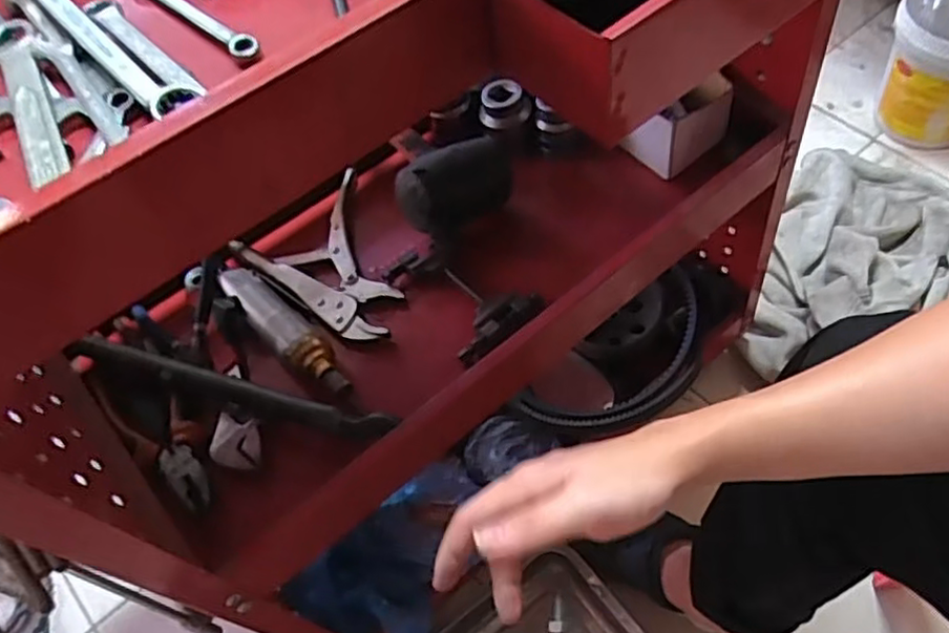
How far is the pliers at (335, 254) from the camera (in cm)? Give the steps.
Opposite edges: (230, 244), (390, 336)
True span across the line of sight ~ 17.8 cm
Apparent span = sqrt((390 - 230)**2 + (336 - 244)**2) = 185 px
Focal length ~ 700 px
Depth = focal length * true span / apparent span = 700 * 17.8 / 185 = 67.4 cm
